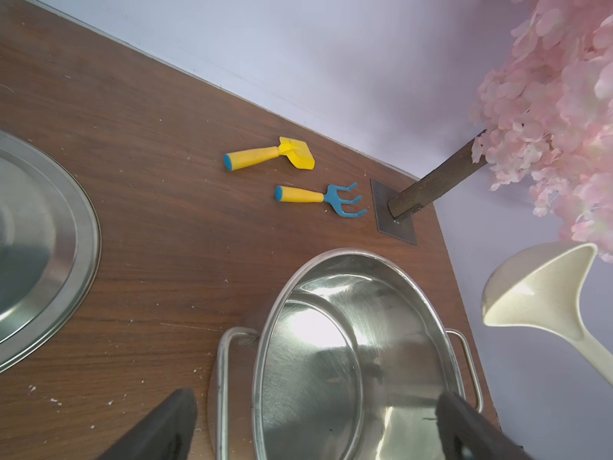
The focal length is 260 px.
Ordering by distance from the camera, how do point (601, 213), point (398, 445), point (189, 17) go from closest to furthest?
1. point (601, 213)
2. point (398, 445)
3. point (189, 17)

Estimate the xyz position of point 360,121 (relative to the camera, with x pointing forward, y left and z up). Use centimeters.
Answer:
(65.6, -13.7, 25.0)

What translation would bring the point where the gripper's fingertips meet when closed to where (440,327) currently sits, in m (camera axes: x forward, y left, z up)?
(0.234, -0.172, -0.063)

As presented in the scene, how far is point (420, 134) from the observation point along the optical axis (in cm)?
70.6

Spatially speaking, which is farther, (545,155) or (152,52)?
(152,52)

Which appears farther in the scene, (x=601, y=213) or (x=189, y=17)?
(x=189, y=17)

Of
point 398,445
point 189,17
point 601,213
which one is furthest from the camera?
point 189,17

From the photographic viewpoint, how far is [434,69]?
0.571 m

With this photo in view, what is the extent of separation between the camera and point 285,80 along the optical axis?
1.824 feet

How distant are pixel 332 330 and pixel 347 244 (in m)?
0.172

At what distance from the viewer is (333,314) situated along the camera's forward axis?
0.427 metres

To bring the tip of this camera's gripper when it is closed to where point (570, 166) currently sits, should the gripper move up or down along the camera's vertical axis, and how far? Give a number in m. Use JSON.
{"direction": "up", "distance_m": 0.123}

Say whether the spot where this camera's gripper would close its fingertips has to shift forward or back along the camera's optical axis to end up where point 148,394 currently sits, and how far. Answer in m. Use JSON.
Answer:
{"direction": "forward", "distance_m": 0.188}

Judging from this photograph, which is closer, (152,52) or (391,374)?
(391,374)

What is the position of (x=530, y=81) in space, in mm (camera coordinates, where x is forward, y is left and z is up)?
(352, -302, 187)

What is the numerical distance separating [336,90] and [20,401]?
0.646m

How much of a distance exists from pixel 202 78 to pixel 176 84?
0.193 feet

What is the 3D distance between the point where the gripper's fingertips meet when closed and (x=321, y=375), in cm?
33.4

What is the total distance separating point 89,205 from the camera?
328mm

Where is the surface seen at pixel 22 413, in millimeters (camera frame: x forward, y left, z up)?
(231, 258, -156)

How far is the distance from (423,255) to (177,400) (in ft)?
2.219

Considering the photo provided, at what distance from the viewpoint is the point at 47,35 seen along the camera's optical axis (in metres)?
0.411

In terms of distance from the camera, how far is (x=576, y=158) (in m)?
0.275

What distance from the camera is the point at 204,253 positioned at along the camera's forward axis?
378 millimetres

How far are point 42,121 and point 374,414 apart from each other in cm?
60.1

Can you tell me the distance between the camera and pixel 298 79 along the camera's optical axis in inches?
21.95

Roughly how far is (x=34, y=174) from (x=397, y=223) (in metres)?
0.649
